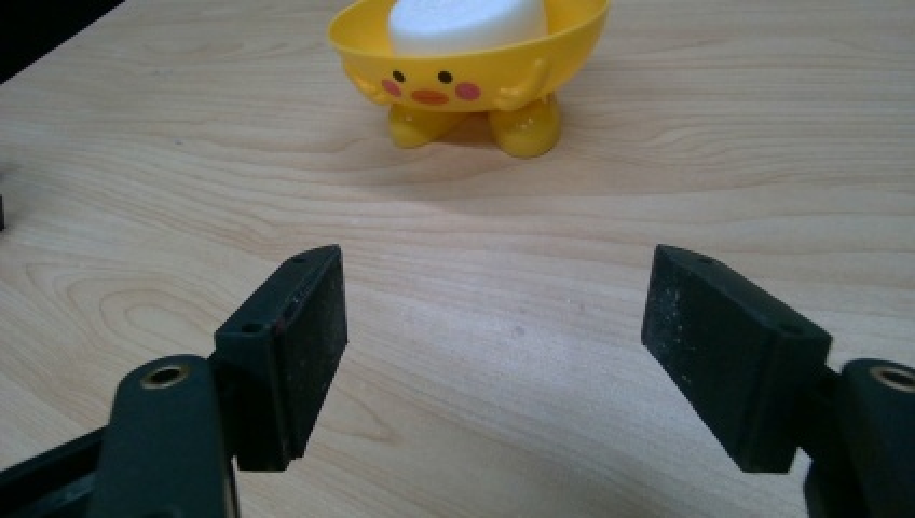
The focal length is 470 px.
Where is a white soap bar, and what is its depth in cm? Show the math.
Pixel: (432, 26)
Edge pixels: (389, 28), (544, 28)
Size in the image = 544 - 389 = 155 px
Physical size ≈ 6.1 cm
Depth = focal length * physical size / size in the image = 470 * 6.1 / 155 = 18.5 cm
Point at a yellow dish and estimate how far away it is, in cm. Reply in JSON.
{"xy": [503, 80], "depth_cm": 17.7}
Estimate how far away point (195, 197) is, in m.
0.259
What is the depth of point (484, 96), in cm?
18.4
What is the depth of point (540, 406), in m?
0.143
